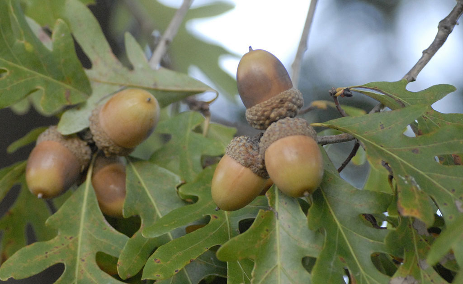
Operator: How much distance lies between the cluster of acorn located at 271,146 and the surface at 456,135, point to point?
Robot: 52 millimeters
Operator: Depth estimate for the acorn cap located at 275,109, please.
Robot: 179 millimeters
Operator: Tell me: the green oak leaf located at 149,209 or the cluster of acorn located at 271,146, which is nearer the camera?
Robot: the cluster of acorn
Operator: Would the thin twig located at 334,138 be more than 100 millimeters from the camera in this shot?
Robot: yep
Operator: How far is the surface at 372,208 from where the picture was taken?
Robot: 168 millimeters
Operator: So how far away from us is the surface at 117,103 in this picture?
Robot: 201 millimeters
